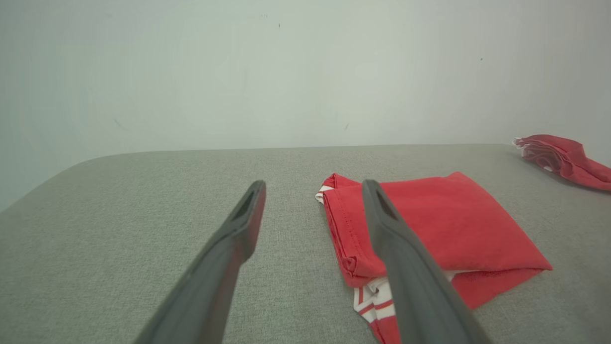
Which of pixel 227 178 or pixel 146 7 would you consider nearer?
pixel 227 178

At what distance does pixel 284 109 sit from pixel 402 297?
2.065 ft

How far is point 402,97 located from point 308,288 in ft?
2.049

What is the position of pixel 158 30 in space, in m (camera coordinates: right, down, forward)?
(-0.333, -0.322, 0.548)

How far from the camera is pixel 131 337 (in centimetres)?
18.1

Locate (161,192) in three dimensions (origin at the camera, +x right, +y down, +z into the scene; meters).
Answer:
(-0.205, 0.030, 0.344)

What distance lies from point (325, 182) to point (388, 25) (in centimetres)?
50.0

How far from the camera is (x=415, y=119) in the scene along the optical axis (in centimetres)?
71.4

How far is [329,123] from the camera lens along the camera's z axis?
2.258 ft

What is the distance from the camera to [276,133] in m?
0.680

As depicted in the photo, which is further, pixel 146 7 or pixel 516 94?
pixel 516 94

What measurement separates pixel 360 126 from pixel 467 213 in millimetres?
482

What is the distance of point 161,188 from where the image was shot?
0.354 meters

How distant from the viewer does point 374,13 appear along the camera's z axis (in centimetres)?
58.6

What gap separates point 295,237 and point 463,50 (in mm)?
712

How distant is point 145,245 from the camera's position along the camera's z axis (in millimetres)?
257

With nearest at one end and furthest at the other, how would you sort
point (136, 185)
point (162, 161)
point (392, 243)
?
1. point (392, 243)
2. point (136, 185)
3. point (162, 161)

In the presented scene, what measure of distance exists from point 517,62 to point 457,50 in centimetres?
21.3

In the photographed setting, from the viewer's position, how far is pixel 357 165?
431mm

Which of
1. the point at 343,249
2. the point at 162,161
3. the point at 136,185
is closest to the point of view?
the point at 343,249

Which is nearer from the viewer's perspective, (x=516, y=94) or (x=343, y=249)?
(x=343, y=249)

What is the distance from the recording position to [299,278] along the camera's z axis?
0.748 ft

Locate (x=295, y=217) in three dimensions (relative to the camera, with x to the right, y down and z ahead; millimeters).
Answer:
(-11, 56, 297)
